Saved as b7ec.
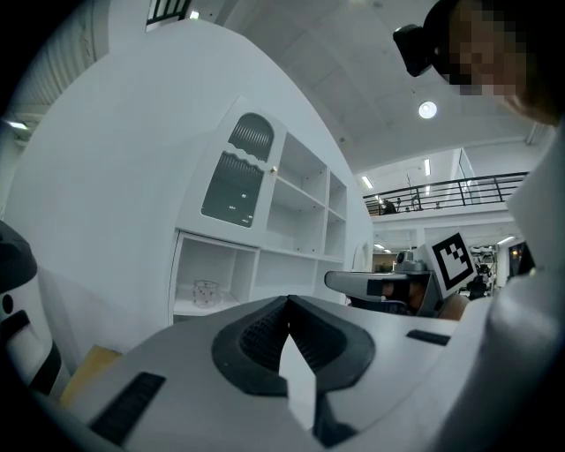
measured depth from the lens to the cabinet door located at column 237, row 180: 450 mm
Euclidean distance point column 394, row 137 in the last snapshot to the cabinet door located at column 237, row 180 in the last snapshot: 5521 mm
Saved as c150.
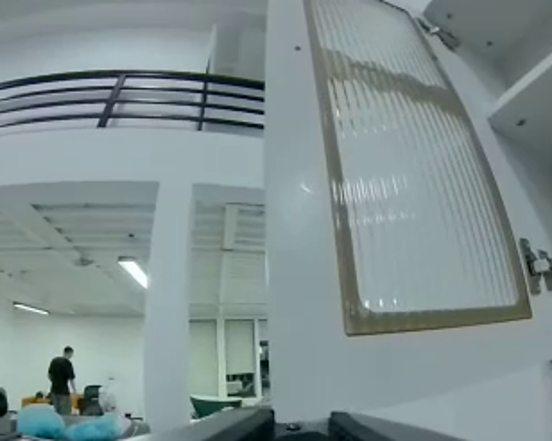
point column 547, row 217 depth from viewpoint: 266 mm
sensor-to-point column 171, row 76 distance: 2419 mm
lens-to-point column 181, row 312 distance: 1391 mm
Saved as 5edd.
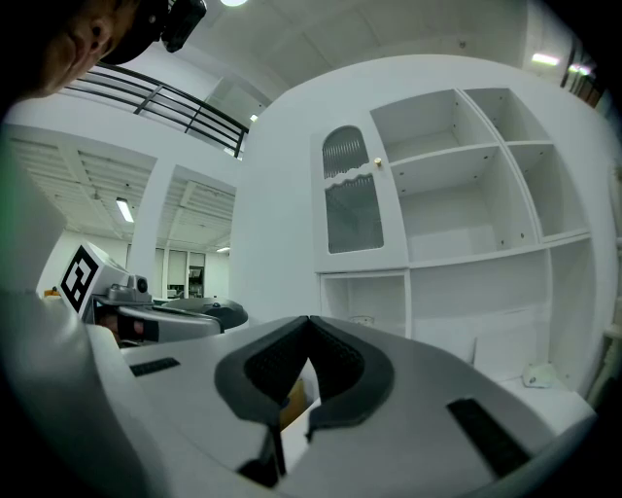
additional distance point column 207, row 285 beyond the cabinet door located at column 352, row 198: 4634 mm
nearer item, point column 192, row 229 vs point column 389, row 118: point column 389, row 118
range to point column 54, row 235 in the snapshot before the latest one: 2591 mm
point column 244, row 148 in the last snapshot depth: 1877 mm
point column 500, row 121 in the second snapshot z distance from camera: 308 mm
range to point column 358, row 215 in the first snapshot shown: 1732 mm
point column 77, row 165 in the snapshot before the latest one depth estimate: 1676 mm
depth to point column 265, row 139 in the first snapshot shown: 533 mm
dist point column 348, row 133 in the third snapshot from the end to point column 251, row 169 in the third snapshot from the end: 5030 mm
